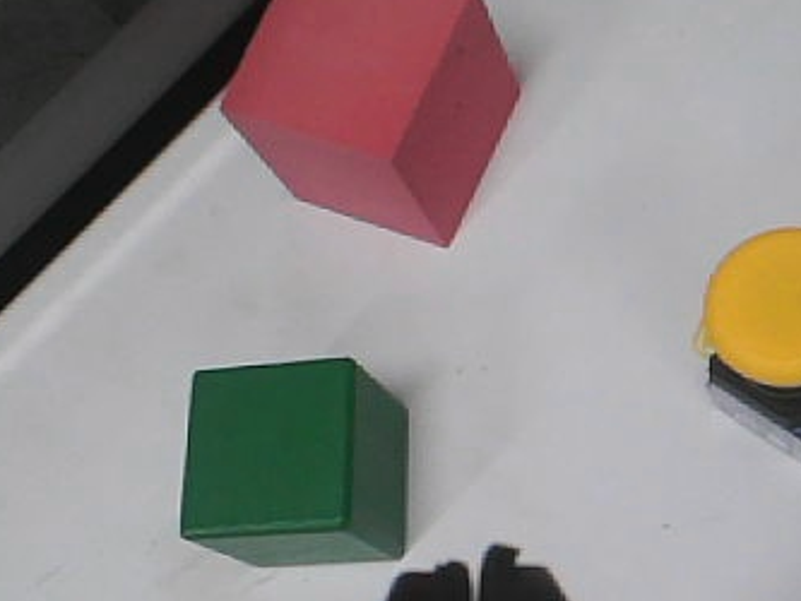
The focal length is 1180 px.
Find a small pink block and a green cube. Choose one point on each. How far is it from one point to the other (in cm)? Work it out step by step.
Small pink block: pixel (376, 85), depth: about 33.2 cm
Green cube: pixel (294, 445), depth: about 31.5 cm
Offset in the image plane: about 10.2 cm
Depth offset = 33.2 - 31.5 = 1.7 cm
Total distance = sqrt(offset in the image plane^2 + depth offset^2) = sqrt(10.2^2 + 1.7^2) = 10.3 cm
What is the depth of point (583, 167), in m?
0.37
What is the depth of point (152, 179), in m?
0.42
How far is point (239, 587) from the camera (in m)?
0.36
